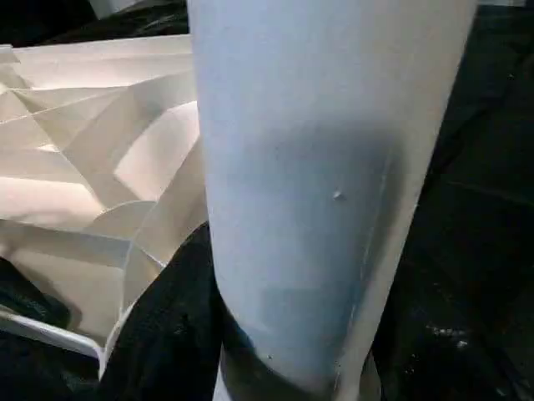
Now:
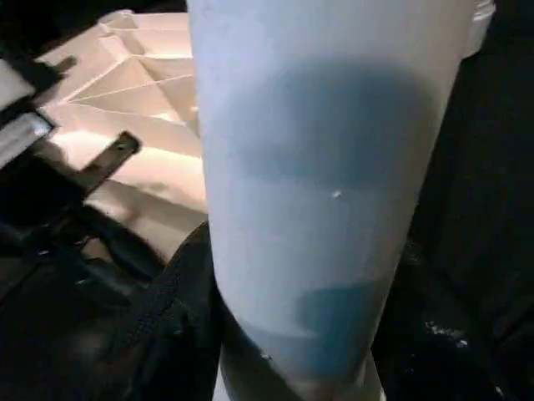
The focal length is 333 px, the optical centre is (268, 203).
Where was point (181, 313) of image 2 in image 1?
on the gripper
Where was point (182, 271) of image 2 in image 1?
on the gripper
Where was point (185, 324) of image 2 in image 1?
on the gripper
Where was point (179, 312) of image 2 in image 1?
on the gripper
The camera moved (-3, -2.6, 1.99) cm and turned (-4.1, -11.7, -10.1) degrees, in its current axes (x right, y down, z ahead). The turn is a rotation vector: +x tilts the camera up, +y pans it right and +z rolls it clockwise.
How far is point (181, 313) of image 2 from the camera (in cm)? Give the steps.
In image 1: it moves with the camera, so can't triangulate
Depth by eye: about 6.1 cm
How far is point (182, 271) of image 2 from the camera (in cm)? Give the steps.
In image 1: it moves with the camera, so can't triangulate
Depth by eye: about 7.0 cm
